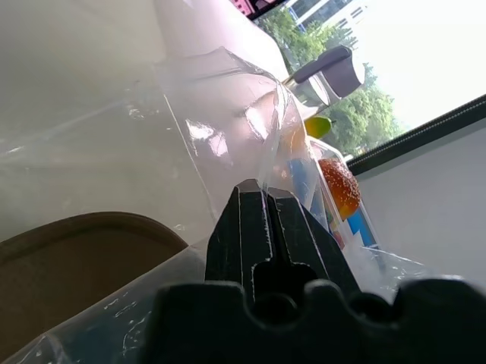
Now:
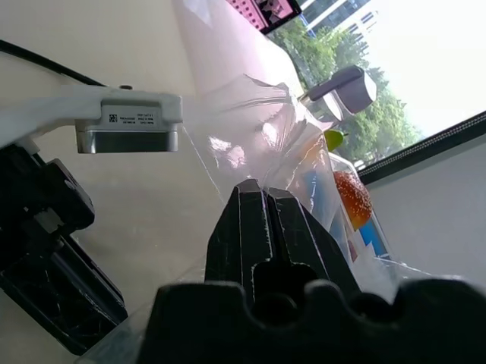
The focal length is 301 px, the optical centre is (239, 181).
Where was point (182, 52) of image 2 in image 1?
[160, 30]
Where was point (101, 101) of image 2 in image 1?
moved
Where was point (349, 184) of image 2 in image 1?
[337, 172]
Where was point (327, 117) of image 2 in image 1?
[313, 101]
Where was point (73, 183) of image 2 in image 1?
moved
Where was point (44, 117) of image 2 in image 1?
out of view
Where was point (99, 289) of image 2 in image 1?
moved
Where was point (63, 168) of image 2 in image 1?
moved
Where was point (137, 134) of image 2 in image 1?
moved
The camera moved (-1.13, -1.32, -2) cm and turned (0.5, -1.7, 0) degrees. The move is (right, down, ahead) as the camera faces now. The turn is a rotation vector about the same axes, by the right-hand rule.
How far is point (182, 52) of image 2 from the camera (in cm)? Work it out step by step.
Match in image 1: (160, 30)
Lens distortion: small
Without the rotation = (160, 30) rotated by (-0.5, 1.7, 0) degrees = (170, 34)
Disparity in y = 34 − 52 = -18 px
Pixels from centre = 34 − 181 = -147 px
Depth = (focal length × move down − pixels from centre × move ahead) / disparity = (301 × (-1.32) − (-147) × (-2)) / (-18) = (-397.32 − 294) / (-18) = -691.32 / (-18) = 38.4 cm
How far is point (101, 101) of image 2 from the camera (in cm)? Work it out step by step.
Match in image 1: it moved, so can't triangulate
Estimated depth ≈ 11.3 cm
